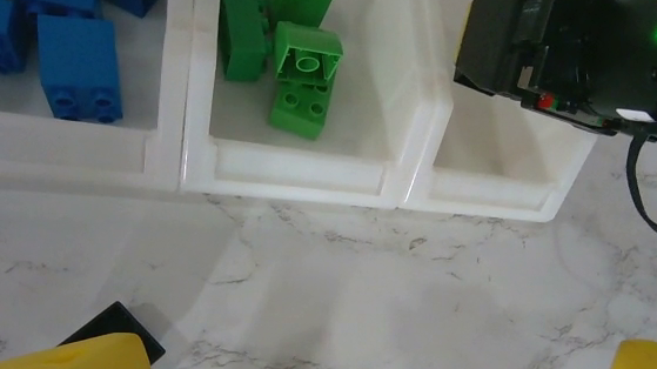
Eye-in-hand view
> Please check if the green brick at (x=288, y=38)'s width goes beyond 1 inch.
Yep
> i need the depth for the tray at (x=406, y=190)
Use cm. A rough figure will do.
27
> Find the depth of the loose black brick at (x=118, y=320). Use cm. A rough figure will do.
20
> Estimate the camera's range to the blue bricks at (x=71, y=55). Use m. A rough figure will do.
0.22
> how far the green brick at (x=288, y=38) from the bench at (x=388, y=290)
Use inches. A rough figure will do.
6
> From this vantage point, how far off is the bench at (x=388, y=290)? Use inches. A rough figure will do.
11
